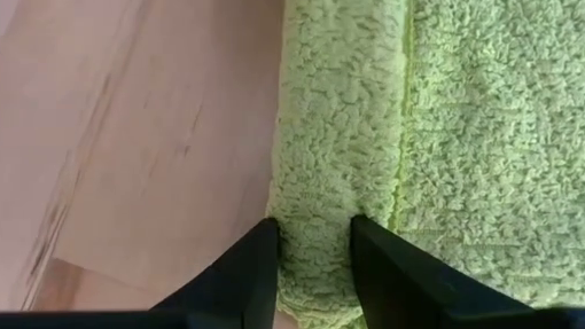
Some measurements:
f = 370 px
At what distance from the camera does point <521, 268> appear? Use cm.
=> approximately 10.4 centimeters
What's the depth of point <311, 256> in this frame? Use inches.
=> approximately 3.9 inches
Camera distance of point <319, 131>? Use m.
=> approximately 0.103 meters
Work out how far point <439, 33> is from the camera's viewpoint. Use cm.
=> approximately 11.1 centimeters
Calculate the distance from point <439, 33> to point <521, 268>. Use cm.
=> approximately 7.1 centimeters
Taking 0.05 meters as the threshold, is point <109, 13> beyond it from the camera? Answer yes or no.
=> yes
